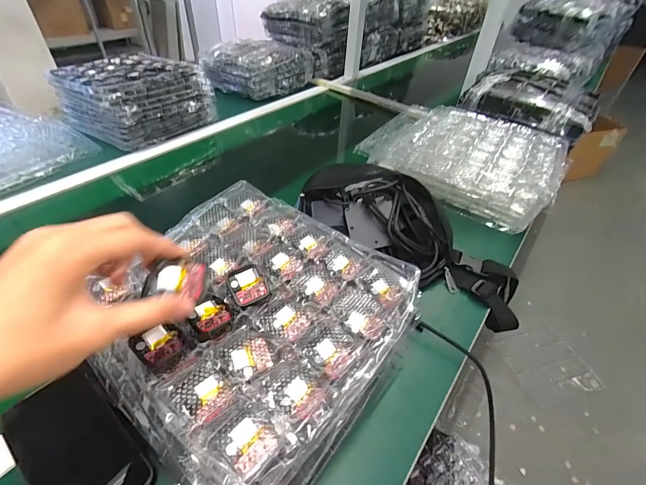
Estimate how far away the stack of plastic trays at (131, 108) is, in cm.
84.1
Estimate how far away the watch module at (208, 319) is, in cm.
31.8
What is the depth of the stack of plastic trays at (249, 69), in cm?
109.8
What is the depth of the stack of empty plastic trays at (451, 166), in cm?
72.9
